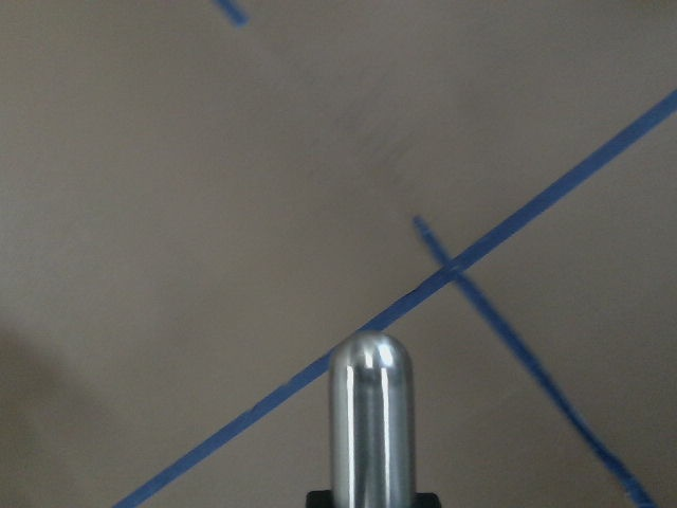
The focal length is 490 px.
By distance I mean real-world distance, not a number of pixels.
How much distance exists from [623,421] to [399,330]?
14.1 cm

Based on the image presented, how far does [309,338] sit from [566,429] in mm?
165

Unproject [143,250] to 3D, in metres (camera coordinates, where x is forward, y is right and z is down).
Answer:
(0.334, -0.133, -0.004)

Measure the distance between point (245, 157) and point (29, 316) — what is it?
196mm

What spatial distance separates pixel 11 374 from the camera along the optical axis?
0.355 m

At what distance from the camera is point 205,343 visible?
330 mm

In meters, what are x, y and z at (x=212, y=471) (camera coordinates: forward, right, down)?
(0.333, -0.086, 0.145)

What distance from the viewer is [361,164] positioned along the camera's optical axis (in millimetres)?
308

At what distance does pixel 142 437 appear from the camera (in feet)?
1.117

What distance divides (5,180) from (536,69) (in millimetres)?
363

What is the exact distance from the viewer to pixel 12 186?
348 millimetres

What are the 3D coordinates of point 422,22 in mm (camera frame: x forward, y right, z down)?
(300, 51, -143)

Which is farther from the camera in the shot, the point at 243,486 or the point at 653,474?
the point at 243,486

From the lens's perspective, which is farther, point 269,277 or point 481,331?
point 269,277

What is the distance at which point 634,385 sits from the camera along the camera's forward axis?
0.288m

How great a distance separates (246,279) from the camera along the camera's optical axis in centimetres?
32.4

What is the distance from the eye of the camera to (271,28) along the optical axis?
31.4 cm

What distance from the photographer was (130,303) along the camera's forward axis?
337 mm

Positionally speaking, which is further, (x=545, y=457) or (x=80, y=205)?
(x=80, y=205)

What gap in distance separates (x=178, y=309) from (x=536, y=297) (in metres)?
0.231

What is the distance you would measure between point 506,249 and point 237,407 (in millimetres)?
201
